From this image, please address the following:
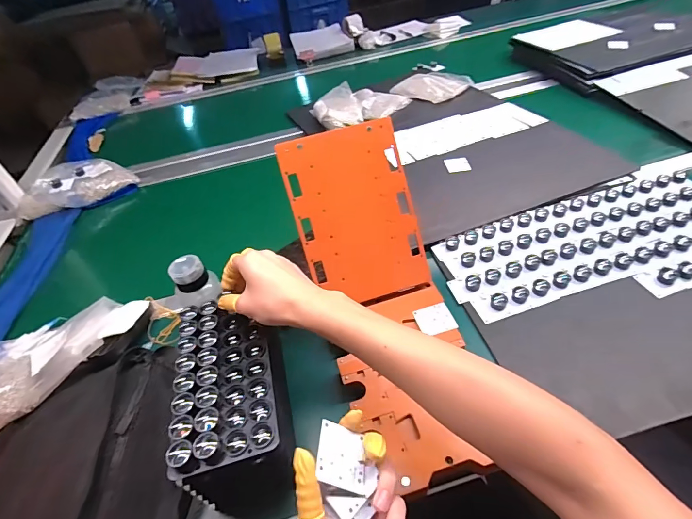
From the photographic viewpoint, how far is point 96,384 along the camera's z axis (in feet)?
1.60

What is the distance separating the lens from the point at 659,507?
8.49 inches

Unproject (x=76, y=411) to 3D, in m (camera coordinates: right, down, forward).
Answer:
(-0.330, 0.187, 0.460)

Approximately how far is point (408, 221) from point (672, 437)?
877mm

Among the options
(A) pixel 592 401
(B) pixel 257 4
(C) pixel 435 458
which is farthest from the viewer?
(B) pixel 257 4

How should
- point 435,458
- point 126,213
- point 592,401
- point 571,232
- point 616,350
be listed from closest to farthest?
point 435,458 < point 592,401 < point 616,350 < point 571,232 < point 126,213

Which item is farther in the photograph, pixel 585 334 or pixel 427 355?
pixel 585 334

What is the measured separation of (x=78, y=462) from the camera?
420 mm

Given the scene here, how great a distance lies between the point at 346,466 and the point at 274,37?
1.54m

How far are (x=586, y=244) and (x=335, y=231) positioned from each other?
0.39 metres

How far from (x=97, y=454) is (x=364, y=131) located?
50.3 centimetres

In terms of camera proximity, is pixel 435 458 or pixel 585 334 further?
pixel 585 334

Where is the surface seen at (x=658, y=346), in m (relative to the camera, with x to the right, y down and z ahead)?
(0.386, 0.108, 0.463)

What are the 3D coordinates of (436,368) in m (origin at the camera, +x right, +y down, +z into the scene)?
(0.071, 0.086, 0.293)

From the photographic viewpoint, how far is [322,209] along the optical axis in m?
0.50

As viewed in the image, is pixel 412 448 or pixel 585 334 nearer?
pixel 412 448

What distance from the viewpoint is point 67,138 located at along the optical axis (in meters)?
1.17

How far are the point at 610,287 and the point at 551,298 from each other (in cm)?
8.8

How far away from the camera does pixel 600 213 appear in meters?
0.62

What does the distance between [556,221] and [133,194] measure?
2.999 ft

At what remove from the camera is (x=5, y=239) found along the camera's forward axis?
0.82 m

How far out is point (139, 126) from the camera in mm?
1284

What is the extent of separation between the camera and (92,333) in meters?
0.54
